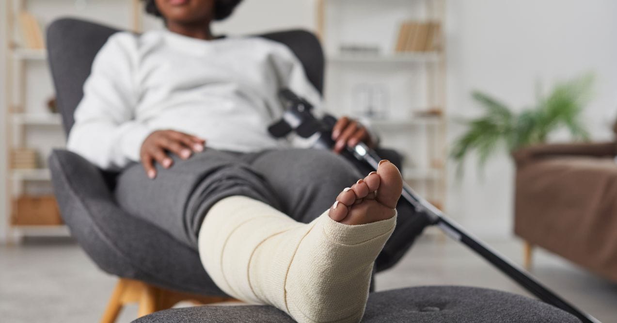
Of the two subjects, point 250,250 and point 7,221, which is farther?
point 7,221

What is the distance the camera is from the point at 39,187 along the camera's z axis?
3.67 metres

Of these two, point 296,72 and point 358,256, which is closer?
point 358,256

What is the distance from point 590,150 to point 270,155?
1.84 metres

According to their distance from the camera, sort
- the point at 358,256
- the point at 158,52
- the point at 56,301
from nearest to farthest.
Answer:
1. the point at 358,256
2. the point at 158,52
3. the point at 56,301

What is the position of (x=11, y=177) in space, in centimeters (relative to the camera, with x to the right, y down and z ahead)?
(-164, 9, 339)

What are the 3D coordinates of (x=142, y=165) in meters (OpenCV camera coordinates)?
(-0.30, 0.01, 1.12)

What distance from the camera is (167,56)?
142cm

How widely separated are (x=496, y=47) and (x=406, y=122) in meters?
0.82

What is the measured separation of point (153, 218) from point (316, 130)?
37 cm

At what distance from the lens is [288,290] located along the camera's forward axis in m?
0.66

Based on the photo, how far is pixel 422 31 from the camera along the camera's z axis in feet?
11.8

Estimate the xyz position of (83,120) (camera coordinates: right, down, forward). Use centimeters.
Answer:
(-47, -8, 127)

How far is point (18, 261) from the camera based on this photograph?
2844 millimetres

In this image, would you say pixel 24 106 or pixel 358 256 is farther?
pixel 24 106

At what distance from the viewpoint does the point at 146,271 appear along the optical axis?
1.01m

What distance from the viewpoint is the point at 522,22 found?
393 cm

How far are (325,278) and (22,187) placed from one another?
3.48m

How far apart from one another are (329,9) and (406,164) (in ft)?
3.50

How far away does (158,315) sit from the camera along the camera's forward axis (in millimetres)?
710

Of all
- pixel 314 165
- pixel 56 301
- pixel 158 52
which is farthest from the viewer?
pixel 56 301

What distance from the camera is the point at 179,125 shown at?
1.26 m

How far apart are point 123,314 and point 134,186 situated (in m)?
0.88
